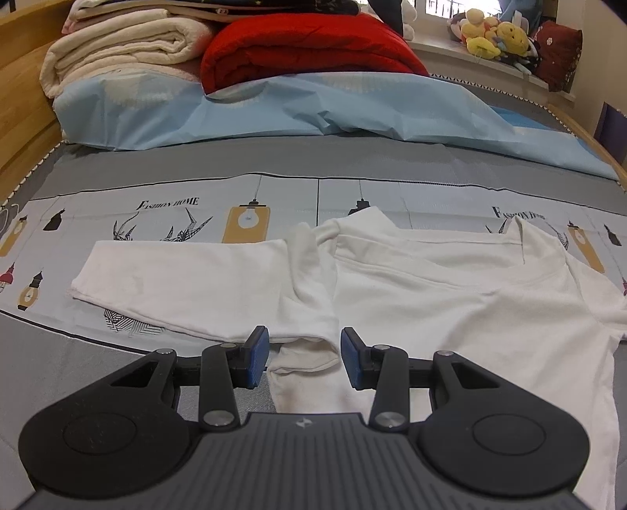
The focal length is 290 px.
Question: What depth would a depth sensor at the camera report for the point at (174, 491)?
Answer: around 36 millimetres

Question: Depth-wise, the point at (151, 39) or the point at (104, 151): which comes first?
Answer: the point at (151, 39)

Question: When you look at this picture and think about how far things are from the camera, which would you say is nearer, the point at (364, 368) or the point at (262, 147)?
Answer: the point at (364, 368)

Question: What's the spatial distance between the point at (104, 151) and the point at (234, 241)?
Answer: around 579 millimetres

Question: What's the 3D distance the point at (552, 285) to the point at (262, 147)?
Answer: around 569 millimetres

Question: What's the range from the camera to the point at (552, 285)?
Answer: around 312 millimetres

